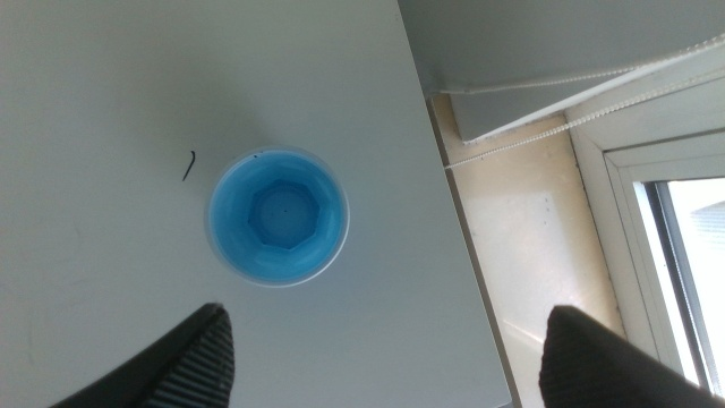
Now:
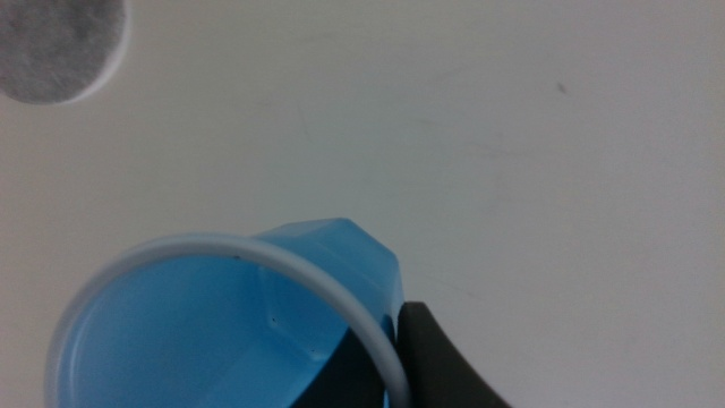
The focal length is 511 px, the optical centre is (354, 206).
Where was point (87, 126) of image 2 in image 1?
out of view
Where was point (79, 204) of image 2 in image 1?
out of view
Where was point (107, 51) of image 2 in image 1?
out of view
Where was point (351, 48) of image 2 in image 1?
out of view
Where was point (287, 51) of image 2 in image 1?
out of view
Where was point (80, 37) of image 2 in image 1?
out of view
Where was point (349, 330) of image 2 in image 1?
on the gripper
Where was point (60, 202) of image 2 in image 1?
out of view
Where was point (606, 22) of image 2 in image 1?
out of view
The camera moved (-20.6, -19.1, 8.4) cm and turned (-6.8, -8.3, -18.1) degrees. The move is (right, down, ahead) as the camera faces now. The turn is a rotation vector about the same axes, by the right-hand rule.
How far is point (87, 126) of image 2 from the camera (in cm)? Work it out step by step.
In image 1: out of view, so can't triangulate
Estimated depth: about 25.3 cm
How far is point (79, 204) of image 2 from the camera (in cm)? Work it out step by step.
In image 1: out of view, so can't triangulate
Estimated depth: about 25.8 cm
